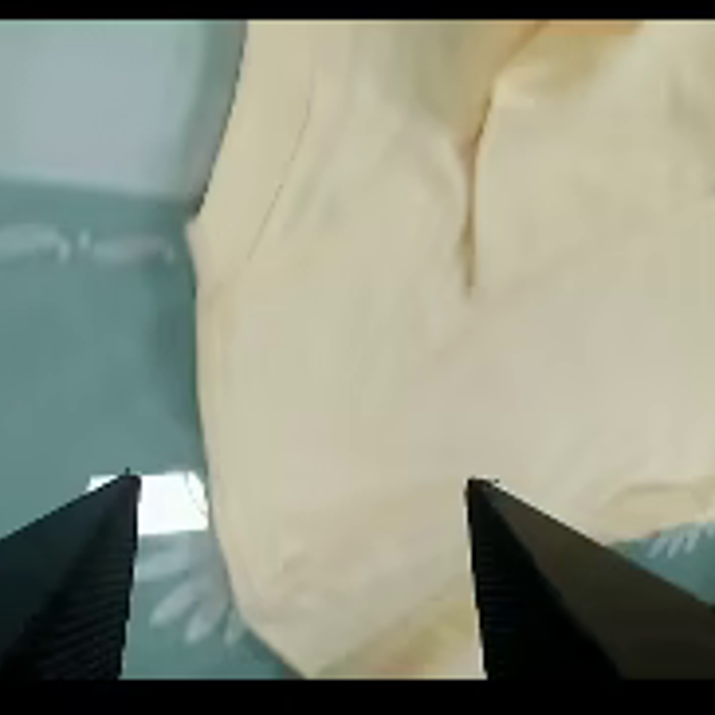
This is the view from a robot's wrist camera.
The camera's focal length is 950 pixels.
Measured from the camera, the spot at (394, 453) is 393mm away.
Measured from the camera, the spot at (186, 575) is 353mm away.
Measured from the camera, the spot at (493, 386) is 412mm away.
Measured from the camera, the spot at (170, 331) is 305mm away.
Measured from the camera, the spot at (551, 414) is 446mm away.
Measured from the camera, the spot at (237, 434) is 338mm away.
